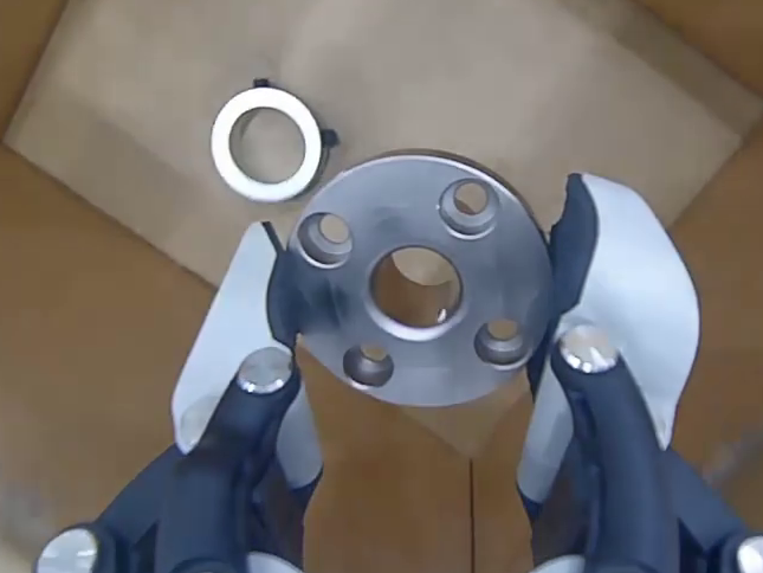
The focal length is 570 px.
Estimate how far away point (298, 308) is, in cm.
11.2
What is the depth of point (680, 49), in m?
0.240
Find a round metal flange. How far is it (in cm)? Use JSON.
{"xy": [427, 201], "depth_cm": 10.5}
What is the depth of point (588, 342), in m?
0.081
